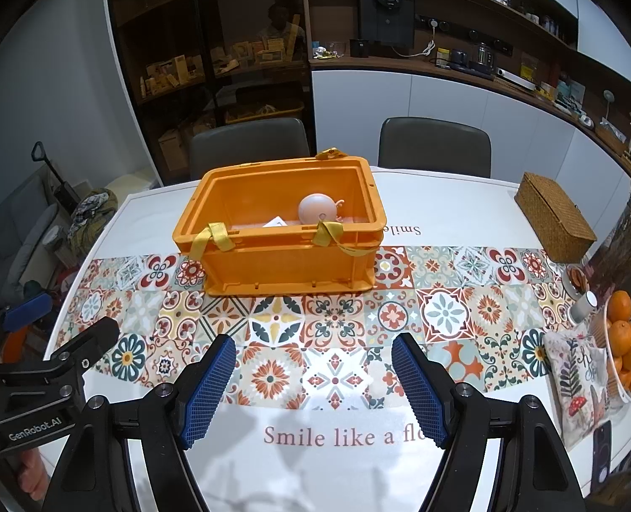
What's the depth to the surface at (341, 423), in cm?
Roughly 28.7 cm
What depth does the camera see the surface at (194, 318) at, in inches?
Roughly 15.8 in
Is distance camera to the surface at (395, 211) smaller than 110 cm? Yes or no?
Yes
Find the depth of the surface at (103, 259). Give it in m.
Roughly 0.523 m
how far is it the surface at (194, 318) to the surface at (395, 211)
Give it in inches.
Roughly 18.1 in
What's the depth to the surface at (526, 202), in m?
Roughly 0.525 m
